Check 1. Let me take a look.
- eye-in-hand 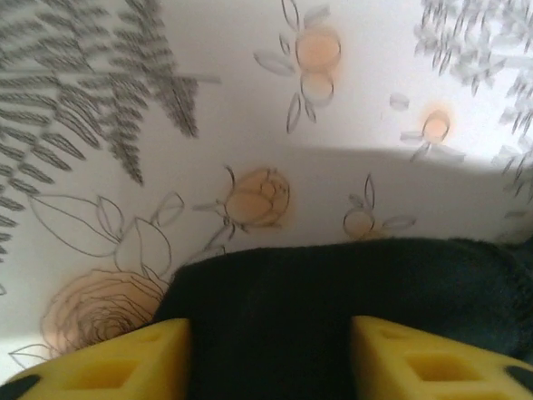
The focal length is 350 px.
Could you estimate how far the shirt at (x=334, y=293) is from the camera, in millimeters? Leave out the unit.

98

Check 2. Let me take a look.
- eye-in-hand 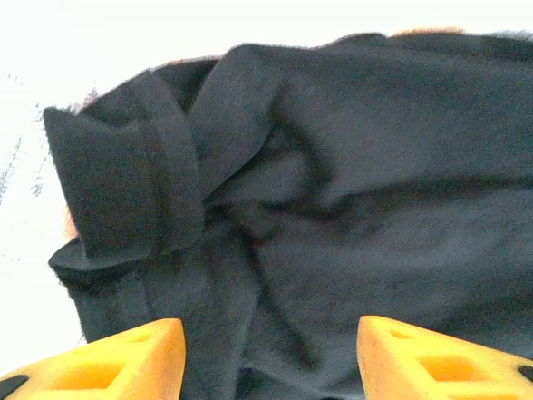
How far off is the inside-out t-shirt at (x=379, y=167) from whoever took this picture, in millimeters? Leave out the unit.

184

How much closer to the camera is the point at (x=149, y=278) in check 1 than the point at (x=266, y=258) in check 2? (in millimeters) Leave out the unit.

81

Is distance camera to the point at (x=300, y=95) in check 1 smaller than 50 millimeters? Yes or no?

No.

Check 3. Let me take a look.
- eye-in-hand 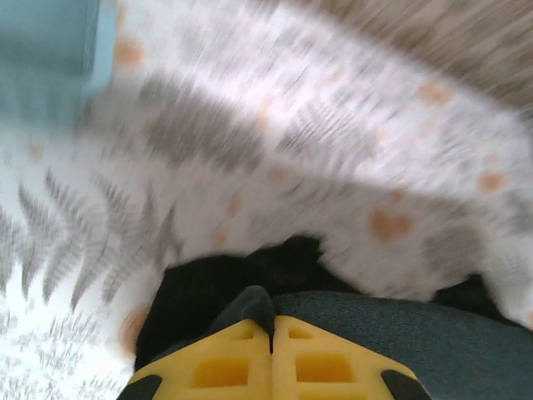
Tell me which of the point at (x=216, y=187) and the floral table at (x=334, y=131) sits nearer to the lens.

point at (x=216, y=187)

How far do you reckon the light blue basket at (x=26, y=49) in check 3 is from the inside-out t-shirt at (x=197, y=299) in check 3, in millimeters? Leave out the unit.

233

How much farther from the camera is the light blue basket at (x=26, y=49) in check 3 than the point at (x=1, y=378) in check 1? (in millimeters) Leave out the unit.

168

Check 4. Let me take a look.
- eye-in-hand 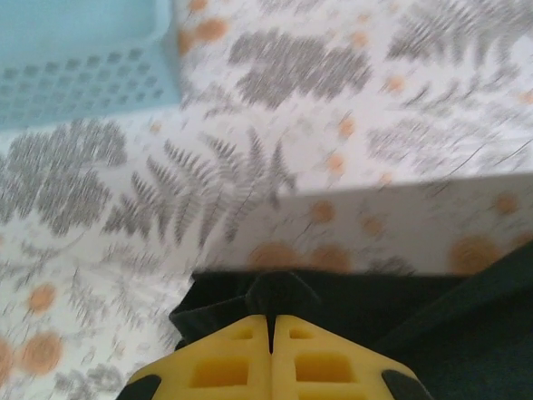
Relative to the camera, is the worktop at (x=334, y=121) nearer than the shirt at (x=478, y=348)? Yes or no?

No.

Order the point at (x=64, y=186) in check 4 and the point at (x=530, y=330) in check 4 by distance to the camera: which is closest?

point at (x=530, y=330) in check 4

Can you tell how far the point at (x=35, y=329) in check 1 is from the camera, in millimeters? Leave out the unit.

98

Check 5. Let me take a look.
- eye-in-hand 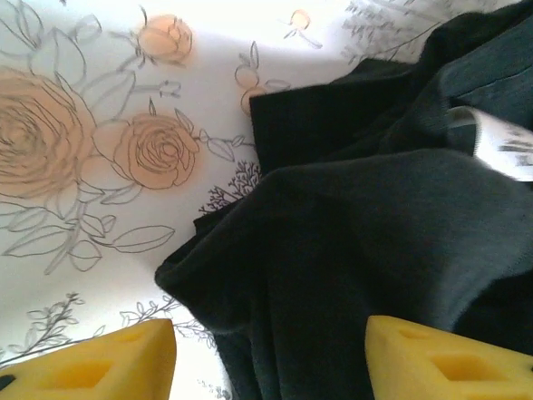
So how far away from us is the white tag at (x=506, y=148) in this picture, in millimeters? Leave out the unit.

110

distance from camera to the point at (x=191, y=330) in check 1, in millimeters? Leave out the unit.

96

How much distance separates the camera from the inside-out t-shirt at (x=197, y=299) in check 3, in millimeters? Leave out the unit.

281

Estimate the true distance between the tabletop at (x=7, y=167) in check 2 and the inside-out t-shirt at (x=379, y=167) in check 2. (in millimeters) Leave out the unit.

223

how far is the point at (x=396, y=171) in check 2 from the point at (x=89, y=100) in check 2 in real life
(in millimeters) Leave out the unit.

201

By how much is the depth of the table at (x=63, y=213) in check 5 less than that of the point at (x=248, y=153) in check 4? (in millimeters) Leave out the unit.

184

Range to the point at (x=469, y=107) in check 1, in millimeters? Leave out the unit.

108

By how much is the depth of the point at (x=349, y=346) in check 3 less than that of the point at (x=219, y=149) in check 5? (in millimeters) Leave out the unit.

60

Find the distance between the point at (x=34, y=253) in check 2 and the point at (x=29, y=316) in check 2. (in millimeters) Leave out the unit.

36

